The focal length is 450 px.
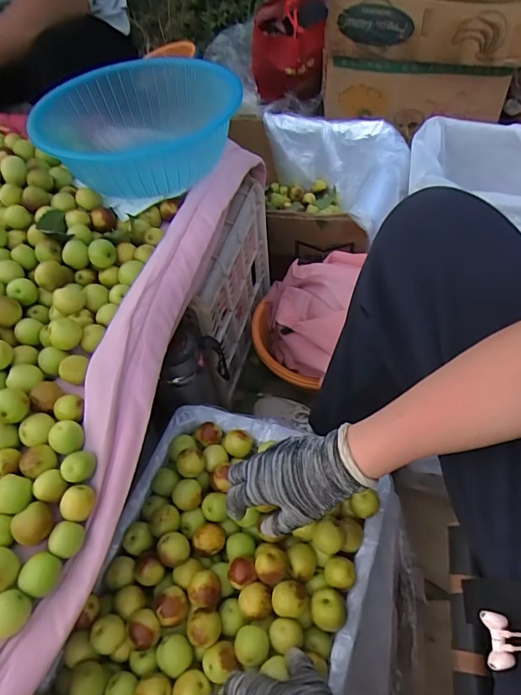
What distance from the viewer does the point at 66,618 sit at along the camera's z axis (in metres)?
0.369

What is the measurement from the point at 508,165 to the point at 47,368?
3.471 feet

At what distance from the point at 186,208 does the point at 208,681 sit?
1.756ft

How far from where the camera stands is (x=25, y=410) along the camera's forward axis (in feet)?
1.444

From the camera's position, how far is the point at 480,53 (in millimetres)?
1233

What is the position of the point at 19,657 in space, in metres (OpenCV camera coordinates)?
(-0.187, 0.241, 0.350)

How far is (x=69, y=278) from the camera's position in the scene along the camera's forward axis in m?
0.567

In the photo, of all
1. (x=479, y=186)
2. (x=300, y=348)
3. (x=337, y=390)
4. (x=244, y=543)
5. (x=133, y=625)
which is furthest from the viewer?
(x=479, y=186)

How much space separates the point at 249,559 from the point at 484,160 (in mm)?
998

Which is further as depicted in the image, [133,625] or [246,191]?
[246,191]

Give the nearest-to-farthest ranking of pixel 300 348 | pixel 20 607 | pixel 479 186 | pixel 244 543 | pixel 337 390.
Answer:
pixel 20 607
pixel 244 543
pixel 337 390
pixel 300 348
pixel 479 186

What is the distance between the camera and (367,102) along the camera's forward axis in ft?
4.666

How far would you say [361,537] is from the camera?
0.494m

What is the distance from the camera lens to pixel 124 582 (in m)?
0.481

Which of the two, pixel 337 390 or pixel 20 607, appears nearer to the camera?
pixel 20 607

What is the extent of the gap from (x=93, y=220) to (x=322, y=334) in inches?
14.45

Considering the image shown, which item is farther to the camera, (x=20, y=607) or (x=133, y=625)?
(x=133, y=625)

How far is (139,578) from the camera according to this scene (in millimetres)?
472

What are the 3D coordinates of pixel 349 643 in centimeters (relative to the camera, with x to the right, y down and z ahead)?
(8.7, 28.8, 44.0)

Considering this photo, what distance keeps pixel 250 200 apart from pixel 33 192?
1.094 ft

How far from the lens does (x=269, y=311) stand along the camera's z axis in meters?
0.903

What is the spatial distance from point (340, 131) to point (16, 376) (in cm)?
94.6

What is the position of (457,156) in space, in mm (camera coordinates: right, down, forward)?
(443, -428, 1012)
